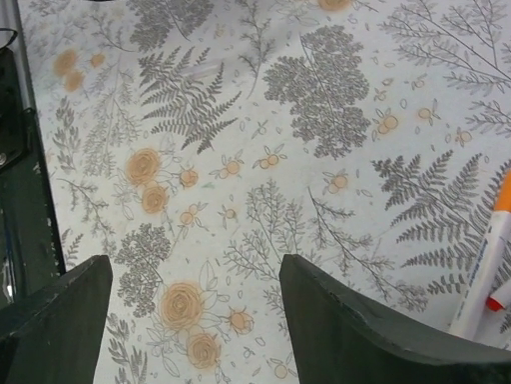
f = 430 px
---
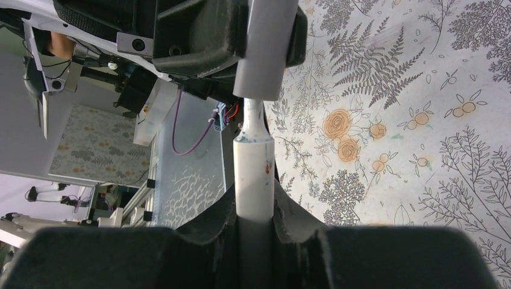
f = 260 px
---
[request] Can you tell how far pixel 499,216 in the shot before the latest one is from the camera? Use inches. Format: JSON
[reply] {"value_in": 11.7}
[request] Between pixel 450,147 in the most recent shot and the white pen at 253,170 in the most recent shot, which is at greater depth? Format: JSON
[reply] {"value": "pixel 450,147 in the most recent shot"}
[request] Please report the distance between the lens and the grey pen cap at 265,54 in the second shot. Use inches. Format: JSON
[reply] {"value_in": 2.6}
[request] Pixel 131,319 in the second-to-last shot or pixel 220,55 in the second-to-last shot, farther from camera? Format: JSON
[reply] {"value": "pixel 220,55 in the second-to-last shot"}
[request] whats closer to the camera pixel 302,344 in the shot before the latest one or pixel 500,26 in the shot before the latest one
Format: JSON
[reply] {"value": "pixel 302,344 in the shot before the latest one"}
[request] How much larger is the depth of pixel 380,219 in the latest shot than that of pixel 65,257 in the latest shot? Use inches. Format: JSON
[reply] {"value_in": 8.8}
